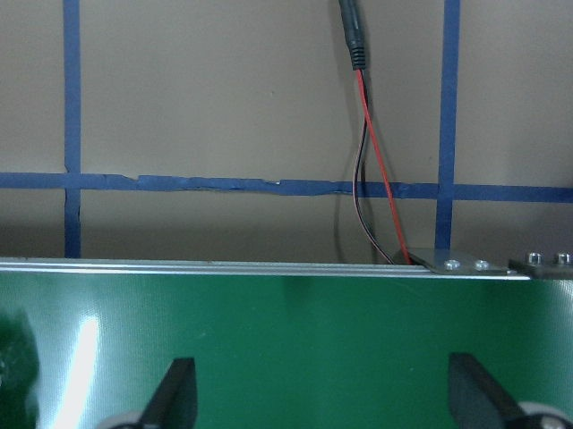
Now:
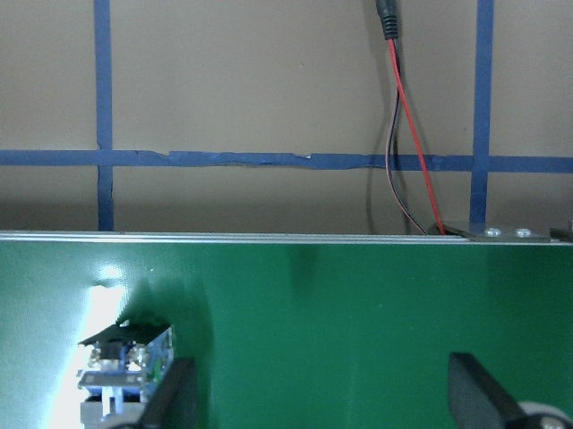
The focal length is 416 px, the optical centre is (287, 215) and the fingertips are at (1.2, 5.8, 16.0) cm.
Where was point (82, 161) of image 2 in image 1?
[49, 184]
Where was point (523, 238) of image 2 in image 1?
[480, 270]
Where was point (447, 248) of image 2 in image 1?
[415, 281]
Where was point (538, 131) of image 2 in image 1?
[502, 161]
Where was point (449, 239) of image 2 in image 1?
[415, 271]
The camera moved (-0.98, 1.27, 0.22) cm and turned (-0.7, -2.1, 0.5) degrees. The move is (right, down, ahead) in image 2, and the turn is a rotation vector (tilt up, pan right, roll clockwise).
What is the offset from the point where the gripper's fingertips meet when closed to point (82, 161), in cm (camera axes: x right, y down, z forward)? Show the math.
Same point in image 1: (49, 184)
Lens distortion: small
Without the rotation = (49, 184) rotated by (0.7, 2.1, -0.5) degrees = (68, 182)
Disparity in y = 182 - 161 = 21 px
Pixels from centre = 182 - 215 = -33 px
Depth = (focal length · move down - pixels from centre · move ahead) / disparity = (416 · 1.27 - (-33) · 0.22) / 21 = (528.32 - (-7.26)) / 21 = 535.58 / 21 = 25.5 cm
Right of the camera = (x - centre x) · depth / focal length = (82 - 287) · 25.5 / 416 = -12.6 cm
Down from the camera = (y - centre y) · depth / focal length = (161 - 215) · 25.5 / 416 = -3.3 cm
From the fingertips = (right, down, depth) - fingertips = (-12.6, -3.3, 25.5) - (1.2, 5.8, 16.0) = (-13.8, -9.1, 9.5) cm
Between the fingers? no
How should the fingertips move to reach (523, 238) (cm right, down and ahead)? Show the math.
Same point in image 1: (480, 270)
Lens distortion: small
Without the rotation = (480, 270) rotated by (0.7, 2.1, -0.5) degrees = (499, 264)
Disparity in y = 264 - 238 = 26 px
Pixels from centre = 264 - 215 = 49 px
Depth = (focal length · move down - pixels from centre · move ahead) / disparity = (416 · 1.27 - 49 · 0.22) / 26 = (528.32 - 10.78) / 26 = 517.54 / 26 = 19.9 cm
Right of the camera = (x - centre x) · depth / focal length = (523 - 287) · 19.9 / 416 = 11.3 cm
Down from the camera = (y - centre y) · depth / focal length = (238 - 215) · 19.9 / 416 = 1.1 cm
From the fingertips = (right, down, depth) - fingertips = (11.3, 1.1, 19.9) - (1.2, 5.8, 16.0) = (10.1, -4.7, 3.9) cm
Between the fingers? no
